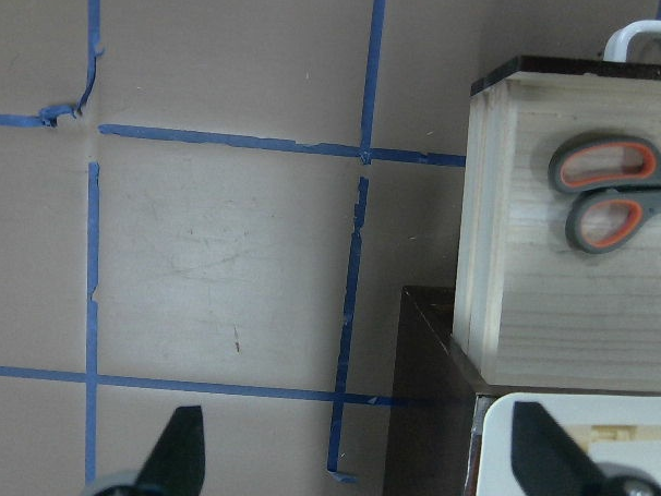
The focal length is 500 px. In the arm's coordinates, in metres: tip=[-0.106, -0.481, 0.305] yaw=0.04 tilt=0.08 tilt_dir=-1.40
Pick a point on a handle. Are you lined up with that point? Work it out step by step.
Handle: pixel (603, 218)
Where the gripper would land: (324, 236)
Offset right in the picture ≈ 0.188 m
Offset up in the picture ≈ 0.032 m
Picture right, in the arm's axes = (cos(yaw), sin(yaw)) = (cos(0.04), sin(0.04)) = (0.999, 0.040)
Picture up, in the arm's axes = (-sin(yaw), cos(yaw)) = (-0.040, 0.999)
Move = offset right · picture right + offset up · picture up = 0.188 · (0.999, 0.040) + 0.032 · (-0.040, 0.999) = (0.187, 0.039) m
Target = tip + move = (-0.106, -0.481) + (0.187, 0.039) = (0.081, -0.442) m
Distance to move = √(0.187² + 0.039²) = 0.191 m
Lined up (within 0.02 m)? 0.191 ≥ 0.02, so no
